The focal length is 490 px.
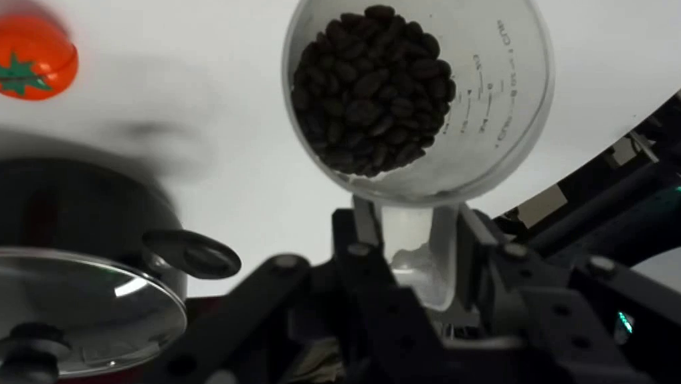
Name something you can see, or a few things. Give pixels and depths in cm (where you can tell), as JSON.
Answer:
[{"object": "clear jar", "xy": [488, 154]}, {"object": "dark beans", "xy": [370, 93], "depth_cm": 16.3}]

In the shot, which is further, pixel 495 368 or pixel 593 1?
pixel 593 1

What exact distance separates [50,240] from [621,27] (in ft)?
1.562

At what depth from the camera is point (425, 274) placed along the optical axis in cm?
16.3

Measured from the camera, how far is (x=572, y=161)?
538 millimetres

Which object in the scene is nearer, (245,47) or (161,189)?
(245,47)

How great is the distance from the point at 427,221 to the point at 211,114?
0.911ft

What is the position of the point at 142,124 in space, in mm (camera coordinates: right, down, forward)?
(-162, -55, 390)

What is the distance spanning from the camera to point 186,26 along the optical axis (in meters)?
0.331

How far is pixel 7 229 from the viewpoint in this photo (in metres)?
0.351

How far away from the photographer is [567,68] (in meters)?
0.431

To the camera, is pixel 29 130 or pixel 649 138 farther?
pixel 649 138

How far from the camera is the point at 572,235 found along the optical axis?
2.002ft

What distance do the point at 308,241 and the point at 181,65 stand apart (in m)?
0.275

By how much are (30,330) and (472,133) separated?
1.352 feet

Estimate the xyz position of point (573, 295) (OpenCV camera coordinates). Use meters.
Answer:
(0.049, 0.022, 0.107)

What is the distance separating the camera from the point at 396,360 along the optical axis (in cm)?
8.7

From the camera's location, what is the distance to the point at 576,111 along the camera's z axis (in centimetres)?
47.6
